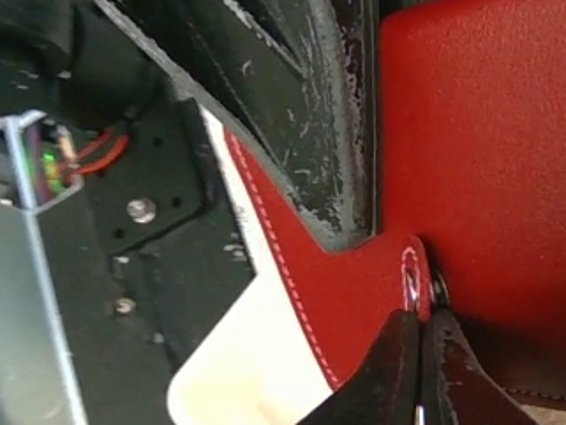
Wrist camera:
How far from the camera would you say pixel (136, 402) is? 43.2 cm
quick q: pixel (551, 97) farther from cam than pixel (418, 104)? no
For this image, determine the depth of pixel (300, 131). 15.1 cm
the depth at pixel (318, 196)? 15.3 cm
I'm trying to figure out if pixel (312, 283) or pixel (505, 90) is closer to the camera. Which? pixel (505, 90)
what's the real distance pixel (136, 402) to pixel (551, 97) 36.2 cm
